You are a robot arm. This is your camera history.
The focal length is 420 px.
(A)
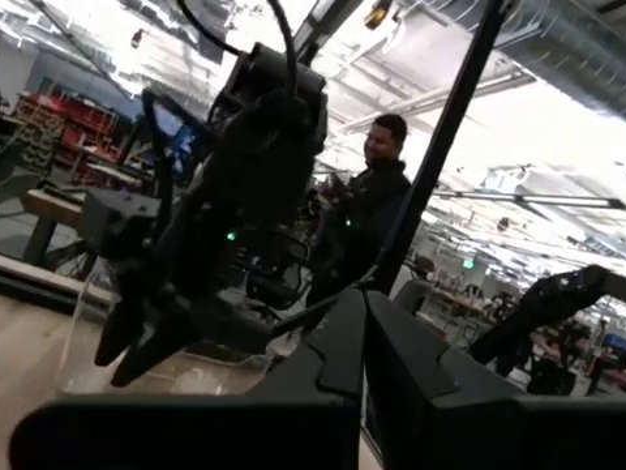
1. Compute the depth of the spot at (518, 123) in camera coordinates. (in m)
Roughly 3.89 m from the viewpoint.
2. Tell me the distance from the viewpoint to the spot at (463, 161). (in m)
Around 4.86 m.
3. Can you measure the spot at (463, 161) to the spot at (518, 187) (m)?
Roughly 0.68 m.
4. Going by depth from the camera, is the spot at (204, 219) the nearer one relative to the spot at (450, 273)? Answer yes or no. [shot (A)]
yes
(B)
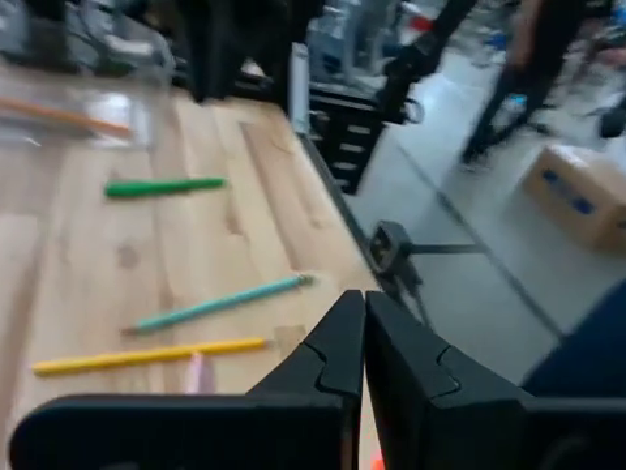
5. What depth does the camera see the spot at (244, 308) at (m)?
0.39 m from the camera.
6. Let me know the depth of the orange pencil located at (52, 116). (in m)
0.54 m from the camera.
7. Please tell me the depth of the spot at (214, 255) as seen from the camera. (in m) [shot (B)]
The depth is 0.43 m.
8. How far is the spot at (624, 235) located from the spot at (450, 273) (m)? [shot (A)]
Best guess: 1.82 m.
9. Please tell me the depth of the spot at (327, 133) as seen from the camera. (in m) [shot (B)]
Depth: 0.86 m.
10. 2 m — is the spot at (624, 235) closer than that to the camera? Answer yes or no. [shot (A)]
no
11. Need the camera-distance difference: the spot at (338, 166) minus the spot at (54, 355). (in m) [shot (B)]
Around 0.60 m, I think.
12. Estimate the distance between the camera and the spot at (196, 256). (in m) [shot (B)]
About 0.42 m.
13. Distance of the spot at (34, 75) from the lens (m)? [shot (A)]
It's about 4.93 m away.
